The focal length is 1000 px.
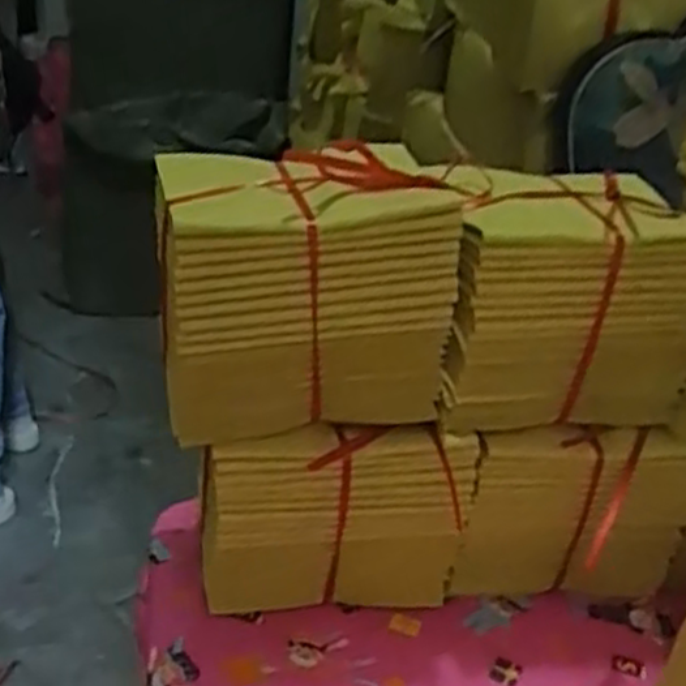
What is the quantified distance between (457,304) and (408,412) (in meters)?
0.074

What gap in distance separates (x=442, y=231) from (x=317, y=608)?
0.262 meters

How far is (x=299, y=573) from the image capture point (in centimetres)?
63.3

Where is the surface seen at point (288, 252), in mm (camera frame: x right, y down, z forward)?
(-29, -48, 539)

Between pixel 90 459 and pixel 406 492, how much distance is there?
1419 mm

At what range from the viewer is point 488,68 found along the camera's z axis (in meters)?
1.461

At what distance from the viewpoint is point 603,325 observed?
608mm

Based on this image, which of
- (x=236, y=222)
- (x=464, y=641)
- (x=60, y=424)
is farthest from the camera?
(x=60, y=424)

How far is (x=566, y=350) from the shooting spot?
60.8cm

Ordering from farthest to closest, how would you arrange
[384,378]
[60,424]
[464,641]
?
[60,424], [464,641], [384,378]

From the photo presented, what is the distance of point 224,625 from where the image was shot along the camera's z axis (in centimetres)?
63.4

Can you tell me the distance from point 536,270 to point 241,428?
192mm

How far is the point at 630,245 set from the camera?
59.1 cm

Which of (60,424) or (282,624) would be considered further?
(60,424)

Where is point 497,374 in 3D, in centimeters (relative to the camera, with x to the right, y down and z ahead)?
(9.2, 2.0, 60.7)

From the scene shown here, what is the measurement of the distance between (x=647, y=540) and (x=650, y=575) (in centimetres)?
3.2

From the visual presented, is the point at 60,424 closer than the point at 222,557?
No

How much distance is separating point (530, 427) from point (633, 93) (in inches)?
30.22

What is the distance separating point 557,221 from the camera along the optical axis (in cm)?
62.0

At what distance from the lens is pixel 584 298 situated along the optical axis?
59.6cm

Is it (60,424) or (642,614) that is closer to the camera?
(642,614)

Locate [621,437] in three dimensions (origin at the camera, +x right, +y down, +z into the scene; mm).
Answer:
(179, 61, 652)

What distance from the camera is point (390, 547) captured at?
0.636 m
